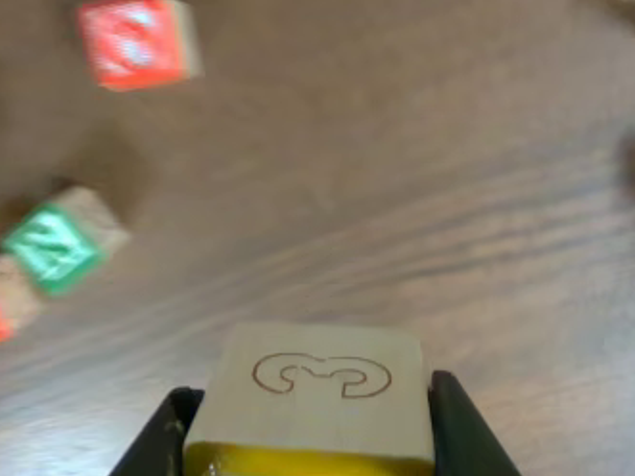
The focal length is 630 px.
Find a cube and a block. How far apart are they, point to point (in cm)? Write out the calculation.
Cube: at (137, 25), depth ≈ 23.2 cm
Block: at (307, 450), depth ≈ 7.5 cm
Offset in the image plane ≈ 11.3 cm
Depth offset = 23.2 − 7.5 = 15.7 cm
Straight-line distance = √(offset in the image plane² + depth offset²) = √(11.3² + 15.7²) = 19.3 cm
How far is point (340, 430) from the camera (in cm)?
7.8
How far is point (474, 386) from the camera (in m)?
0.29
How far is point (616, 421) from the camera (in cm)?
29.2
